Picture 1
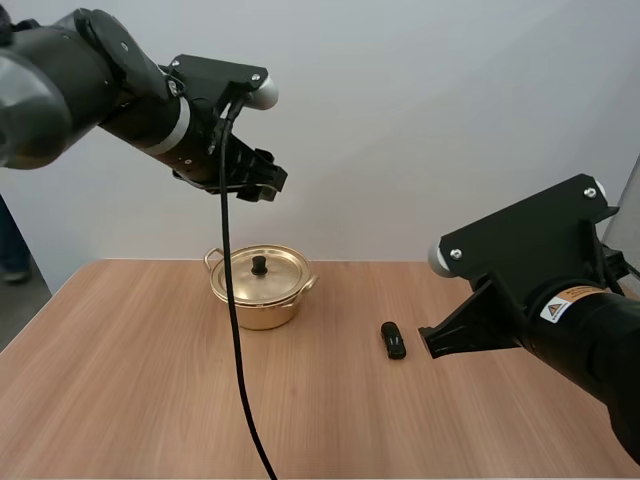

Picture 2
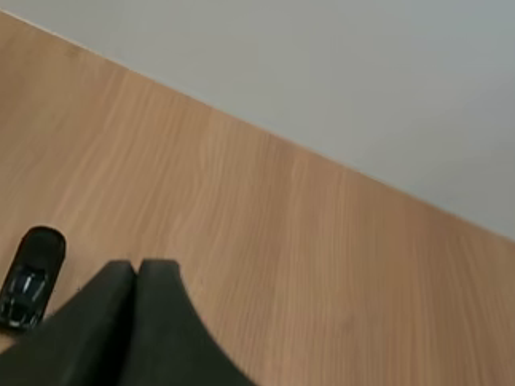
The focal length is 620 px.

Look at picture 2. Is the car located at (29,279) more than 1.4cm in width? yes
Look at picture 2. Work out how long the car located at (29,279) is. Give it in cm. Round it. 7cm
